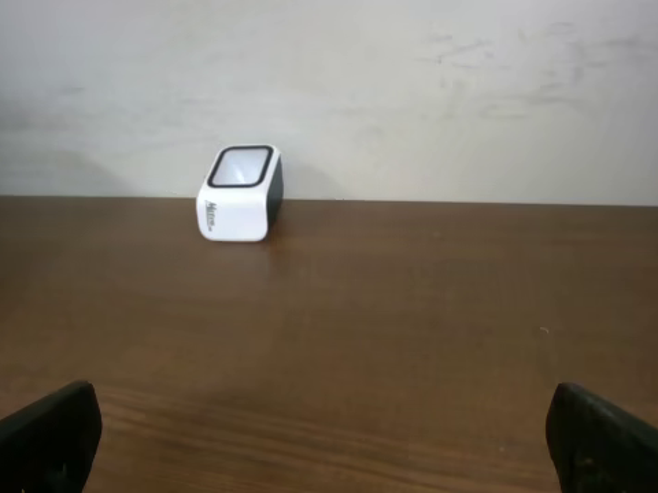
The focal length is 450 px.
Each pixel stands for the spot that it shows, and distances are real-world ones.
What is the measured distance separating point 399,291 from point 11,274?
459 mm

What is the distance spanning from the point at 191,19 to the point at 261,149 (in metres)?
0.190

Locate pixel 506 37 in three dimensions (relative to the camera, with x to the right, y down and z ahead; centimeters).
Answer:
(20.1, -23.7, 50.6)

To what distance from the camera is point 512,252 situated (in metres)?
0.487

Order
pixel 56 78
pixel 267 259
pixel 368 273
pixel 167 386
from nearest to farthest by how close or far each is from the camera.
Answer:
pixel 167 386 < pixel 368 273 < pixel 267 259 < pixel 56 78

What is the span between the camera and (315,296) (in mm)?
439

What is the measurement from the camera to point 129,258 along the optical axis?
0.536 metres

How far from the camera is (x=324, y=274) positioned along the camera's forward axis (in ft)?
1.554

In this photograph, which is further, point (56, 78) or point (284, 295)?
point (56, 78)

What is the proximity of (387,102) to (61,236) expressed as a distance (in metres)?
0.481

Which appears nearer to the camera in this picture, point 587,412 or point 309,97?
point 587,412

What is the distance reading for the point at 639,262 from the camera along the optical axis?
455 millimetres

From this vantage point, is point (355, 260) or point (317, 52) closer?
point (355, 260)

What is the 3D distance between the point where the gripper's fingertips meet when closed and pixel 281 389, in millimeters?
251

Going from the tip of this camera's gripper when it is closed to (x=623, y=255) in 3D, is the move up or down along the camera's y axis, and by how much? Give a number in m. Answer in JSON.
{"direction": "up", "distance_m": 0.025}

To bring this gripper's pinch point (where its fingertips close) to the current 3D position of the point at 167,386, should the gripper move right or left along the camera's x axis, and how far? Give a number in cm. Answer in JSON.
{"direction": "left", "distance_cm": 12.3}

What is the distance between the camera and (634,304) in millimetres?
395

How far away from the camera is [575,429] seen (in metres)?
0.086

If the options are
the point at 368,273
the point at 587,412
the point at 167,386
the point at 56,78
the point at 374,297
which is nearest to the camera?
the point at 587,412

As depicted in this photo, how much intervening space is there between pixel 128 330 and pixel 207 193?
0.643ft

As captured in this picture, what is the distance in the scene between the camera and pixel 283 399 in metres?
0.325

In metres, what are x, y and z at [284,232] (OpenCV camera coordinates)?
(-0.058, -0.018, 0.571)

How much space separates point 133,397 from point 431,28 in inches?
19.39

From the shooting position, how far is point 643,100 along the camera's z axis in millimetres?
509

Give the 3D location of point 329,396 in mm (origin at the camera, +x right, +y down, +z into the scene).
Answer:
(0, 109, 324)

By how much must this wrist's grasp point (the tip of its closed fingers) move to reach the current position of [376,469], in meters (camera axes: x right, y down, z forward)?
(0.031, 0.101, 0.176)

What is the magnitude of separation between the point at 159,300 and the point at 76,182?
0.414 meters
